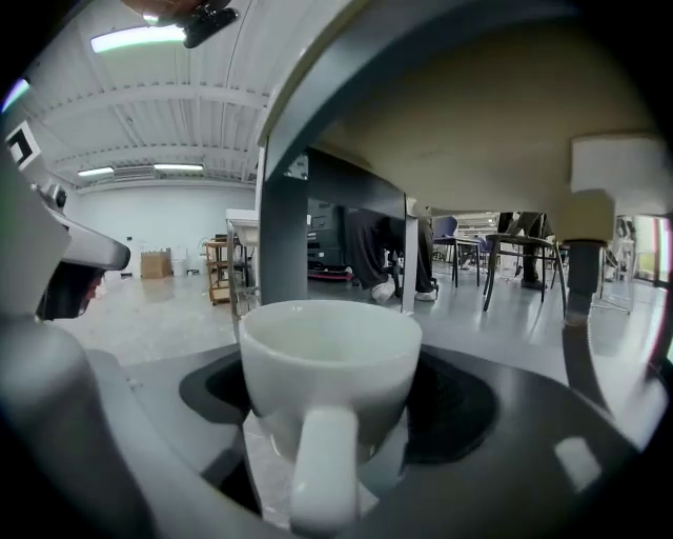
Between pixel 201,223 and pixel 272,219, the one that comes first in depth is pixel 272,219.
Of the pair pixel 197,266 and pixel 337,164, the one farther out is pixel 197,266.
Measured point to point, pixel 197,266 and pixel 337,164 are 5.12 m apart.
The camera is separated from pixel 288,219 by 0.20 m.
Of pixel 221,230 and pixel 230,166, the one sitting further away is pixel 221,230.
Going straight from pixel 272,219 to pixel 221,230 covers 5.01 m.
